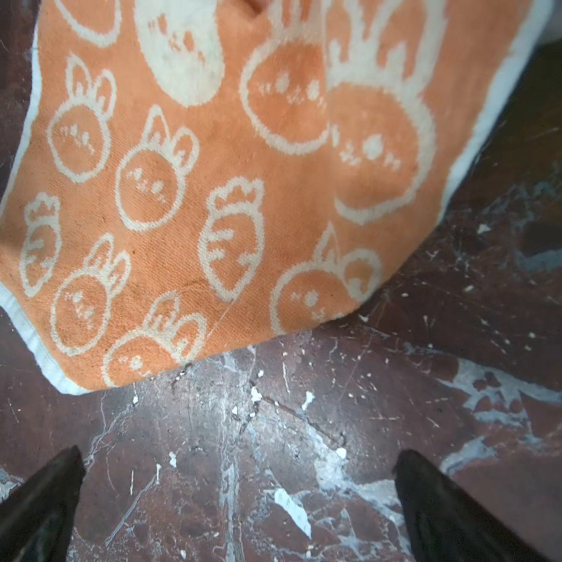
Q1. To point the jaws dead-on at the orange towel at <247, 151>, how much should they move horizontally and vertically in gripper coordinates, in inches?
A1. Move 0.3 inches right and 2.8 inches up.

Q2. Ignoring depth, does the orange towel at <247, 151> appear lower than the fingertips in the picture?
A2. No.

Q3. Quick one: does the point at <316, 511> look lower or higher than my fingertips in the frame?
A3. In the frame, the point at <316, 511> appears lower than the fingertips.

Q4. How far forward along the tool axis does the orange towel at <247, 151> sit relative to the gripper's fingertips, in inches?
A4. The orange towel at <247, 151>: 4.3 inches.

